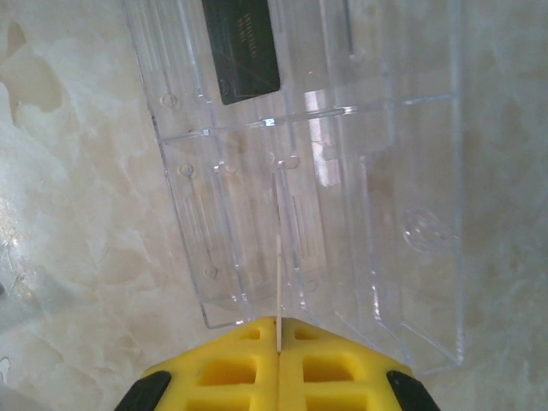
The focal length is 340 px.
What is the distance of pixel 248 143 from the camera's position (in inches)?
7.38

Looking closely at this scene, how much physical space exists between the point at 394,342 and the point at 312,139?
158 millimetres

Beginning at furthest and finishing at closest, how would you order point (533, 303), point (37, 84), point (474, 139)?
point (533, 303), point (474, 139), point (37, 84)

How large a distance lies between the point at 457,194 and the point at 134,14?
21.8 centimetres

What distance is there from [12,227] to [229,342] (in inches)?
6.32

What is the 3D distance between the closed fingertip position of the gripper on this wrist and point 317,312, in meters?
0.137

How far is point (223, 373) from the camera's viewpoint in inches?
2.84

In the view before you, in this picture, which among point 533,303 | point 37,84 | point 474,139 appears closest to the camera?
point 37,84

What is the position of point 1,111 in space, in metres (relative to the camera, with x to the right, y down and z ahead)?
(-0.131, -0.047, 0.160)

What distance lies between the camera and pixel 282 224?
0.667 feet

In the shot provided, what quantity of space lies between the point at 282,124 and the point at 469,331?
0.213 meters

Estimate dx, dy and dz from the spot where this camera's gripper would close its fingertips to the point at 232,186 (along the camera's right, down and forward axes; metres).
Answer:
(-0.024, -0.048, 0.098)

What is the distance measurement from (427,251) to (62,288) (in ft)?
0.747

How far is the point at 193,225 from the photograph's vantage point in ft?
0.631

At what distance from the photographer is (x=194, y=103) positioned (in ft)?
0.580

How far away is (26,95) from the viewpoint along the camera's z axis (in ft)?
0.527

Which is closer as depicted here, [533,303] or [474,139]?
[474,139]

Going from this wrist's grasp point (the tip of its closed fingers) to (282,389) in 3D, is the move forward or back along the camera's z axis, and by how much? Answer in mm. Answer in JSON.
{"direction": "back", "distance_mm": 35}

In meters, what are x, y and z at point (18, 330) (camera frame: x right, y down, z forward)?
(-0.143, 0.067, 0.186)

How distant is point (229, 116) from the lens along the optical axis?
0.182 metres

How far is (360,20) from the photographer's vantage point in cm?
18.4

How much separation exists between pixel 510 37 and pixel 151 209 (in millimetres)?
238

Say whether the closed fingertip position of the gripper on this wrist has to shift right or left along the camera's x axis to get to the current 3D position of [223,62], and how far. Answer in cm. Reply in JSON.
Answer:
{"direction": "left", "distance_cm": 2.2}

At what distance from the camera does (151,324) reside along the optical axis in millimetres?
201

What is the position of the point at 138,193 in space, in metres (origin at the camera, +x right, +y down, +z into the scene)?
(-0.074, -0.008, 0.182)

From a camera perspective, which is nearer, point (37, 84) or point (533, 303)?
point (37, 84)

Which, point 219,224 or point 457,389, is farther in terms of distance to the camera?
point 457,389
